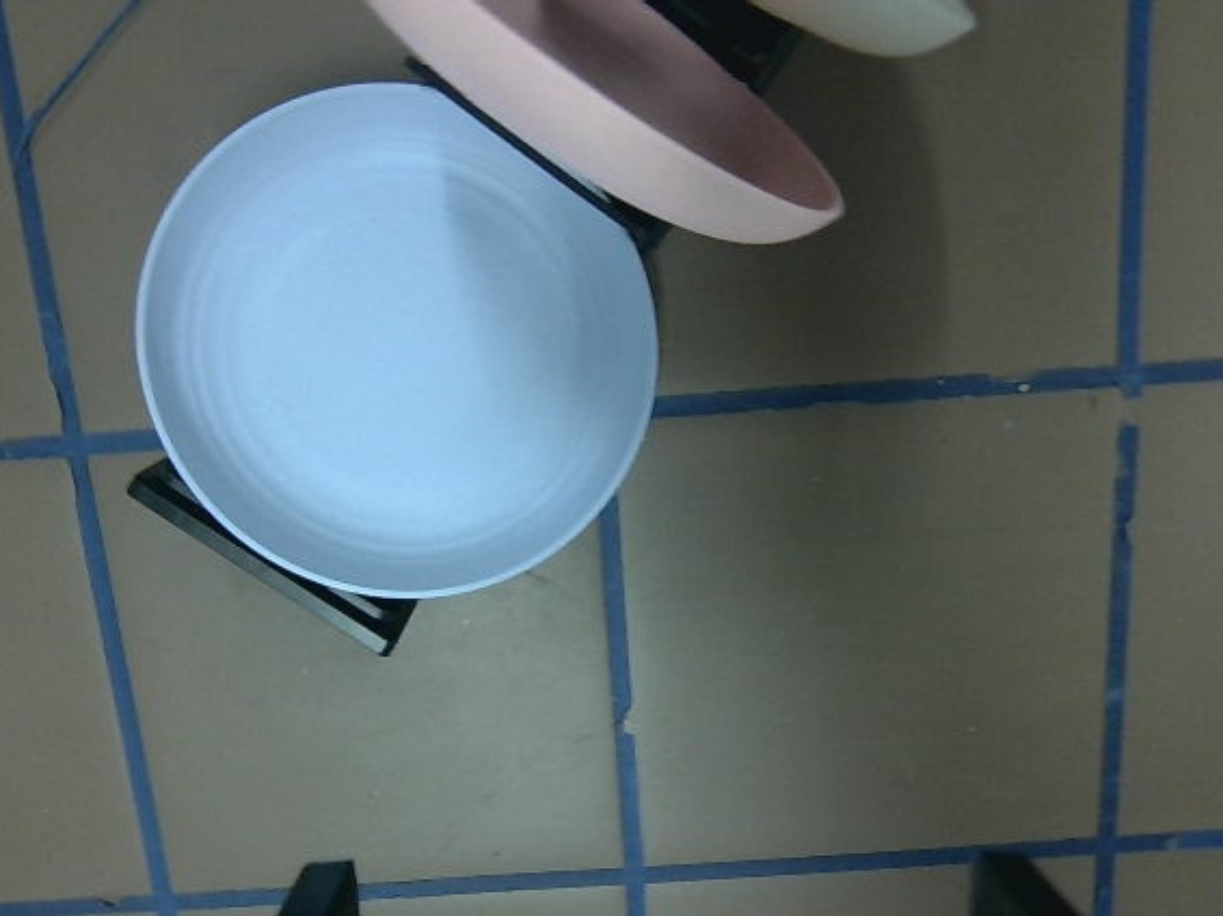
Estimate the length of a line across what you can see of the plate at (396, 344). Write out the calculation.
Actual size ≈ 19.9 cm
Edge pixels: (176, 195), (600, 509)
Size in the image = √((600 − 176)² + (509 − 195)²) = 528 px
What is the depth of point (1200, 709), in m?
0.496
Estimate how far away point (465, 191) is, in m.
0.419
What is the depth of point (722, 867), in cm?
51.4
